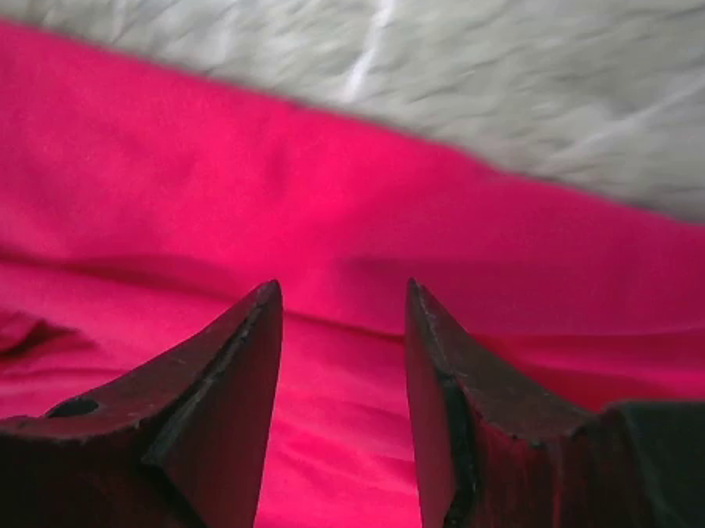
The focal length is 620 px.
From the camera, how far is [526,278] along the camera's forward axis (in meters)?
0.16

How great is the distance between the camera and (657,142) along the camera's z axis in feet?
0.49

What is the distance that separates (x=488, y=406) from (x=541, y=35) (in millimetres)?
107

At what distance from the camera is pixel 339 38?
16.2 cm

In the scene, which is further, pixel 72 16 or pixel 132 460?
pixel 72 16

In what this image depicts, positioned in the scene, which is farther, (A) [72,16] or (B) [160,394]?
(A) [72,16]

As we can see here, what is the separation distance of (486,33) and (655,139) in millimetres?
50

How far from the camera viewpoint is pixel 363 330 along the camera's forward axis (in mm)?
186

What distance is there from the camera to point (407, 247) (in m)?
0.17

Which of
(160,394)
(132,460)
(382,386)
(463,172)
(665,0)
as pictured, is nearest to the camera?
(132,460)

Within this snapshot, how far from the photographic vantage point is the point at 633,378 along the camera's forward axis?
167mm

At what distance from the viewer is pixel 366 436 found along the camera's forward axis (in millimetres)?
197

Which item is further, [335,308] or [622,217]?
[335,308]

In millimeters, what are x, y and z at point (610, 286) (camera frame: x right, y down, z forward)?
(67, 6, 158)

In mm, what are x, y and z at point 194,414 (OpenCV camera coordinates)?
(-20, 19, 79)

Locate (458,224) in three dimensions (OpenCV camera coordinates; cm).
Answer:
(2.9, -1.1, 16.5)

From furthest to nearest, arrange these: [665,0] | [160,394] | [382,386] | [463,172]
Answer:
[382,386] → [463,172] → [665,0] → [160,394]

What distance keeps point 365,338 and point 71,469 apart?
140 mm

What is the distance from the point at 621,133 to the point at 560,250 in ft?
0.11

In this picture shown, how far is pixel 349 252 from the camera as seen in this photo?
0.18 meters

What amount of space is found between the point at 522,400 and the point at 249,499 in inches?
2.41

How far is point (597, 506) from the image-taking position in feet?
0.12

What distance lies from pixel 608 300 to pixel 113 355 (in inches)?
6.18
